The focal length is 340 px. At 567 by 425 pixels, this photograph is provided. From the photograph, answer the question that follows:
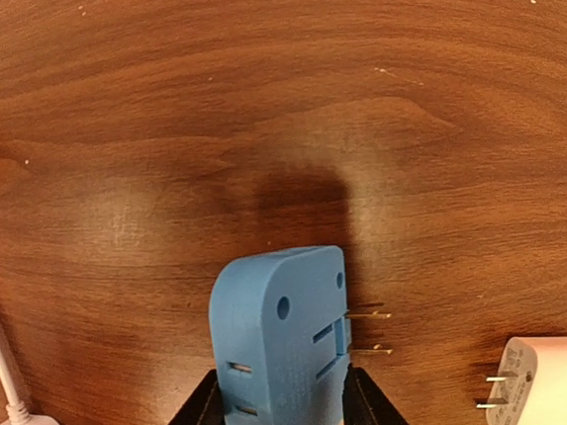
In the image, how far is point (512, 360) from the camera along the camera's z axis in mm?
107

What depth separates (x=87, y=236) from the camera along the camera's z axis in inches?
5.37

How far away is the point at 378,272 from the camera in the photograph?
0.123 meters

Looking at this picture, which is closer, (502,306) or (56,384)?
(502,306)

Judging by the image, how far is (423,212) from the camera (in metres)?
0.122

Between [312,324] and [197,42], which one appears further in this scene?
[197,42]

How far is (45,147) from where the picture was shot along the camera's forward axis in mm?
141

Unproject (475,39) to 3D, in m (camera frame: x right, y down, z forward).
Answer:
(0.087, -0.078, 0.121)

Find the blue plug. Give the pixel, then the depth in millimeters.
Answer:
(277,342), 79 millimeters

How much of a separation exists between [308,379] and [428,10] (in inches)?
6.12

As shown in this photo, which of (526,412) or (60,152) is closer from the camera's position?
(526,412)

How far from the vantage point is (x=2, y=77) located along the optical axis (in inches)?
5.82

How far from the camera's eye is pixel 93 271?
0.445 feet

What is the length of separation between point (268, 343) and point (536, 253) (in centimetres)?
12.0

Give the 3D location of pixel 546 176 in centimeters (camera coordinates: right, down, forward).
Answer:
(11.6, -1.5, 11.6)

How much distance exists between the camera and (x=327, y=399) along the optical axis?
10.0 centimetres

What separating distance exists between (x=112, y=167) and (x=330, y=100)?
9.8cm

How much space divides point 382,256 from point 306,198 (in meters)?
0.037
